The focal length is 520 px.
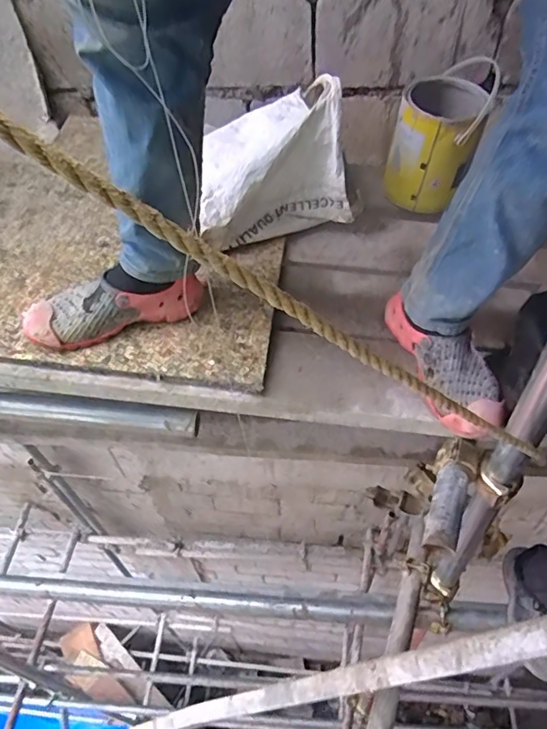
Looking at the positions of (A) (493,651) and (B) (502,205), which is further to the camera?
(A) (493,651)

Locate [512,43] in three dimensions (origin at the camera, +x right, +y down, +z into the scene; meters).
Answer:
(0.501, -0.672, 1.082)

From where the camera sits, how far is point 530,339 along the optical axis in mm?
712

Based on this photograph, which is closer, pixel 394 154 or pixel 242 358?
pixel 242 358

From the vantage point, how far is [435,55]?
112.0 cm

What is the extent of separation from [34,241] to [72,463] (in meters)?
1.973

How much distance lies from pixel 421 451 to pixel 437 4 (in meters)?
0.981

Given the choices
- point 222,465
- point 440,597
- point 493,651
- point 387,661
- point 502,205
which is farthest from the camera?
point 222,465

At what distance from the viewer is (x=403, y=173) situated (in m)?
1.026

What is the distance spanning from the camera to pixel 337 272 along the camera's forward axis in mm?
952

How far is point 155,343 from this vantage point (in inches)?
32.42

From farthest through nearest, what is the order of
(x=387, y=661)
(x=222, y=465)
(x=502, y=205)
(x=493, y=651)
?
1. (x=222, y=465)
2. (x=387, y=661)
3. (x=493, y=651)
4. (x=502, y=205)

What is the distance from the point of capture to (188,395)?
31.48 inches

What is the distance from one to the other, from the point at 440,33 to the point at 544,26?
74.1cm

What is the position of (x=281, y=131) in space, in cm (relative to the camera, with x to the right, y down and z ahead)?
(1.4, -39.6, 87.7)

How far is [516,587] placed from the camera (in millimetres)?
1135

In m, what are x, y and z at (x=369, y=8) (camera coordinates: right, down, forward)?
(0.199, -0.736, 1.070)

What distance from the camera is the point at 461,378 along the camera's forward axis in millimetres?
765

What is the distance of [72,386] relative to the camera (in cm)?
80.6

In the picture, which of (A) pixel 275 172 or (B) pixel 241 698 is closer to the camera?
(A) pixel 275 172

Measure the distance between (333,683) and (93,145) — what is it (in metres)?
1.170

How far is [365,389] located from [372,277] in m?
0.252

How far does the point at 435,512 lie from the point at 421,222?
0.587m
